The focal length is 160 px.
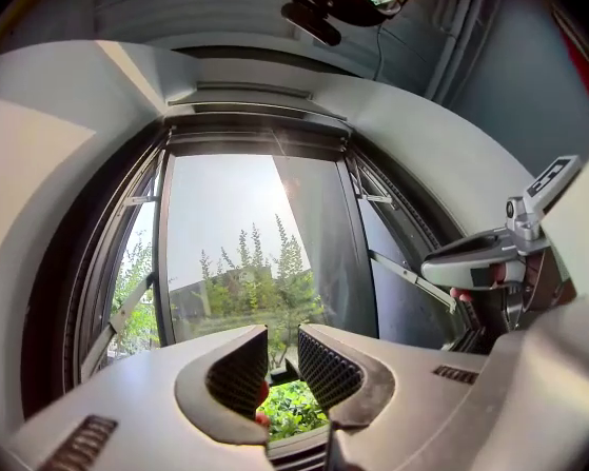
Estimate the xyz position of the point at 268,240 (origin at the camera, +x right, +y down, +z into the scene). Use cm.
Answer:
(-8.1, 1.6, 48.4)

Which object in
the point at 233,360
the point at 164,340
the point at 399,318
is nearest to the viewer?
the point at 233,360

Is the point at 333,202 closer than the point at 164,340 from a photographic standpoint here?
No

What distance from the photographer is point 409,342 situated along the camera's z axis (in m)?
0.434

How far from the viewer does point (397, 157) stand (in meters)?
0.458

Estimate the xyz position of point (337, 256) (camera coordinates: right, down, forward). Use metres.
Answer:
(0.154, 0.074, 0.554)

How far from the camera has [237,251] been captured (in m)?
0.444

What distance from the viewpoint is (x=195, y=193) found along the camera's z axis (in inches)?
17.45

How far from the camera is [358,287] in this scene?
0.556 meters

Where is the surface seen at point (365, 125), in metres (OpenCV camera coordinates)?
(0.293, -0.457, 0.568)

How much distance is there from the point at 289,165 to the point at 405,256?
508mm

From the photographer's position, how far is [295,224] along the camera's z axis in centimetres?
52.9

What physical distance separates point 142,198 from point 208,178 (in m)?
0.213

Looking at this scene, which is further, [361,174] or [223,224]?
[361,174]

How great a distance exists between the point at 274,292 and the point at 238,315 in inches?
4.88

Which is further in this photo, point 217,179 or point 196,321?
point 217,179

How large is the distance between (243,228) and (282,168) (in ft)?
0.901

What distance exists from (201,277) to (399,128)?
77.1 cm

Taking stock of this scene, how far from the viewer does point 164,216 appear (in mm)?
380

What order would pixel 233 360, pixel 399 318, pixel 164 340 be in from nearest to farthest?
1. pixel 233 360
2. pixel 164 340
3. pixel 399 318

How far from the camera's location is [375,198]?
0.511 meters

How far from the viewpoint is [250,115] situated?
46.4cm

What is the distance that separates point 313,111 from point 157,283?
2.707 feet
